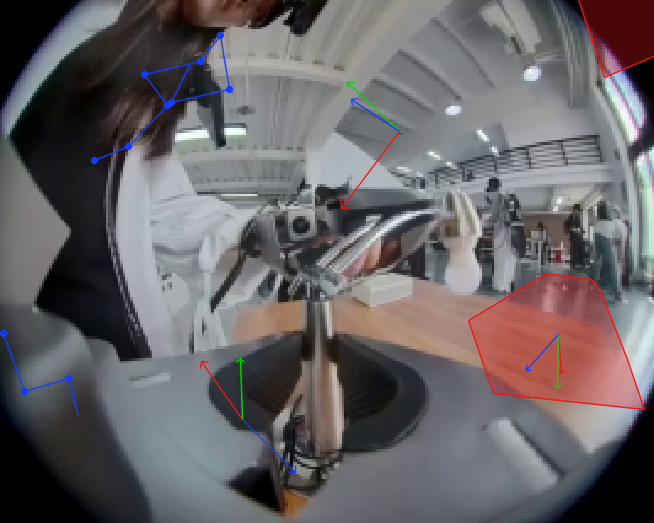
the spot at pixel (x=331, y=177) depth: 309.5 cm
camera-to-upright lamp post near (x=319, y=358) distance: 10.2 cm
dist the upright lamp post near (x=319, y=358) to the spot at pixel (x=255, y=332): 43.4 cm
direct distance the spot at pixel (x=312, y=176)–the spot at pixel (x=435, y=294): 269.2 cm
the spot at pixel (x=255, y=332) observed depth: 44.2 cm
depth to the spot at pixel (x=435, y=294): 62.6 cm
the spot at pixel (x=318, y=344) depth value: 10.2 cm
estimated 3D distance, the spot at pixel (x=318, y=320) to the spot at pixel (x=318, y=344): 1.9 cm
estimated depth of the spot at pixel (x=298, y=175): 362.9 cm
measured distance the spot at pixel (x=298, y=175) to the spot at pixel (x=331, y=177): 103.1 cm
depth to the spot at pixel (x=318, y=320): 10.3 cm
